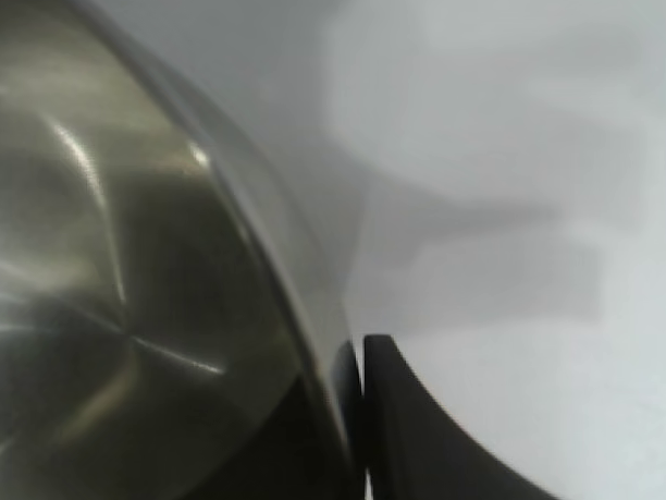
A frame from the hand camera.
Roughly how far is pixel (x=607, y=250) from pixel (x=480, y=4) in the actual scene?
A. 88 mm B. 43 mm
A. 88 mm
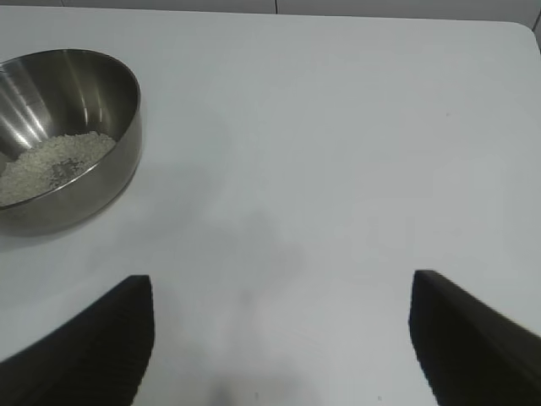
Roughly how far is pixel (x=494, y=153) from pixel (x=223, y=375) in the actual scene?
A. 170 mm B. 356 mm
B. 356 mm
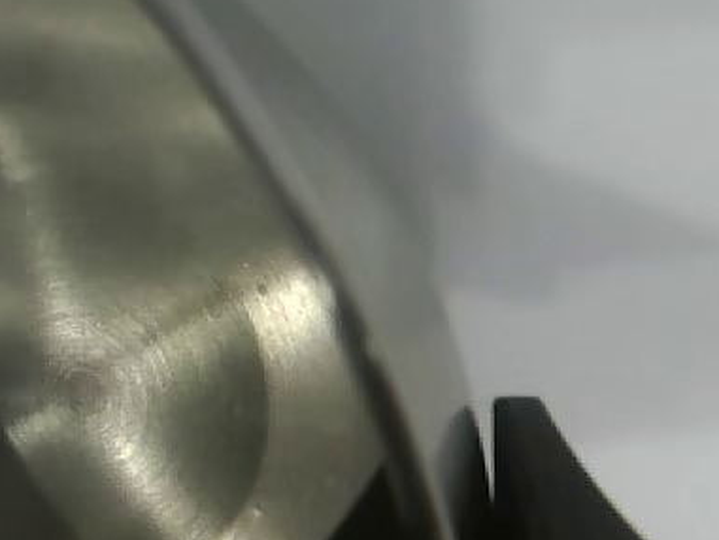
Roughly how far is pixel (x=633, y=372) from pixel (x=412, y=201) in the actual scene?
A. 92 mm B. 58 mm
B. 58 mm
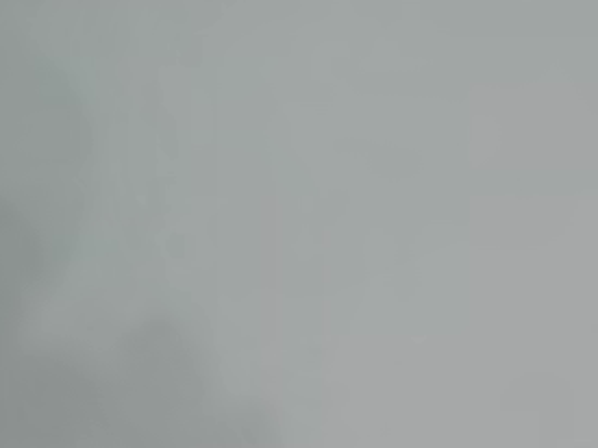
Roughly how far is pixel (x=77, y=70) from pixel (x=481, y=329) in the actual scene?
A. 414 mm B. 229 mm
B. 229 mm
